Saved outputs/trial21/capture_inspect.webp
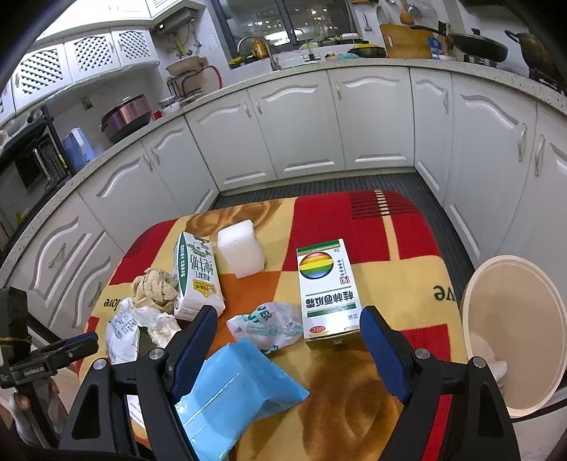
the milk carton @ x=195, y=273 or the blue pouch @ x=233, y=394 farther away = The milk carton
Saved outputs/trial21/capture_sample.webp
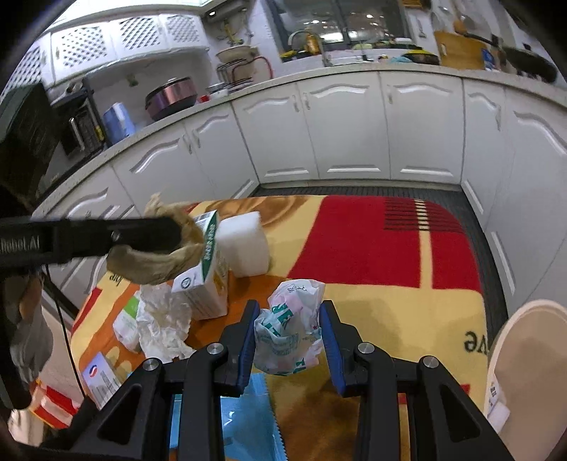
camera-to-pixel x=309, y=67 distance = 1229 mm
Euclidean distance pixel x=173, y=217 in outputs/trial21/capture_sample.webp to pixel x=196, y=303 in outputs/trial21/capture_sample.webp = 93 mm
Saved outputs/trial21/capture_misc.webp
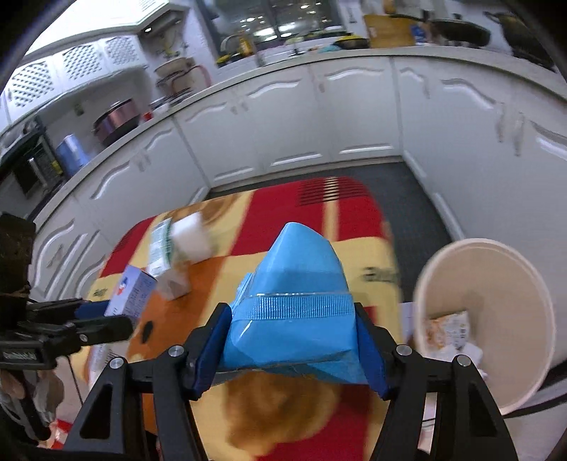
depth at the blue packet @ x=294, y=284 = 102 mm
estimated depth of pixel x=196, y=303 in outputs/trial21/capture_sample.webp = 179 mm
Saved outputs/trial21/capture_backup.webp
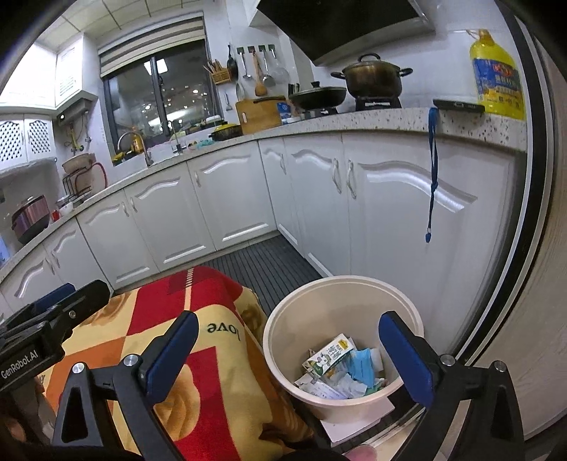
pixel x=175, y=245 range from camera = 1395 mm
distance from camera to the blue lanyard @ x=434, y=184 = 282 mm
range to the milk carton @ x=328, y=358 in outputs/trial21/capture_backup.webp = 432 mm
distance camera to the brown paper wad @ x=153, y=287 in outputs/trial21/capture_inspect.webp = 187 mm
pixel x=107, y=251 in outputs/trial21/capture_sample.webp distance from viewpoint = 84 mm
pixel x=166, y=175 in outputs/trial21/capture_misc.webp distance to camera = 1123 mm
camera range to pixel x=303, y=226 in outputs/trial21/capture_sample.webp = 269 mm
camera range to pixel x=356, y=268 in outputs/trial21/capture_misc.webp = 213 mm
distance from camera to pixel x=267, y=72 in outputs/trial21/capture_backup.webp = 1272 mm
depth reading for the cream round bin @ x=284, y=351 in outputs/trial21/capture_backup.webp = 397 mm
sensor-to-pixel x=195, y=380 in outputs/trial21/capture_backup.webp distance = 218 mm
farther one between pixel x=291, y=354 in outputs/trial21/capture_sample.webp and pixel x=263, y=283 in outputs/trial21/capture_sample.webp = Pixel x=263, y=283 in outputs/trial21/capture_sample.webp
